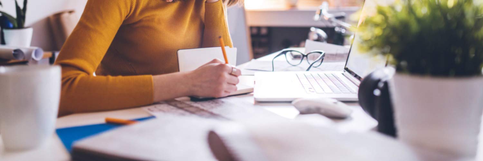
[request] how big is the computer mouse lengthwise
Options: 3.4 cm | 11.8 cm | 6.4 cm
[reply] 11.8 cm
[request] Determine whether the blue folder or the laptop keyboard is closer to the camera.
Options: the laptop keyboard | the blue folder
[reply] the blue folder
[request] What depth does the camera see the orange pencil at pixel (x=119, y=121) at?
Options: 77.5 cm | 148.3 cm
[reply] 77.5 cm
